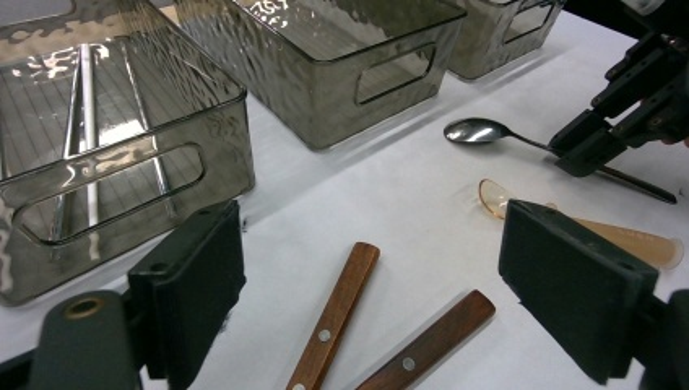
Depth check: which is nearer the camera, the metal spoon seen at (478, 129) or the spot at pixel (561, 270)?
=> The spot at pixel (561, 270)
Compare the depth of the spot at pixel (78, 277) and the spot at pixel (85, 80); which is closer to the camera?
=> The spot at pixel (78, 277)
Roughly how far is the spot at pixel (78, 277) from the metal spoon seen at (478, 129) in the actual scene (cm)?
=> Roughly 29.7 cm
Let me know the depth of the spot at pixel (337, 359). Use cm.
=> Roughly 17.8 cm
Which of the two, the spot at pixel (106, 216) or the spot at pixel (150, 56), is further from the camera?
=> The spot at pixel (150, 56)
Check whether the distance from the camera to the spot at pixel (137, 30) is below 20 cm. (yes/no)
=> No
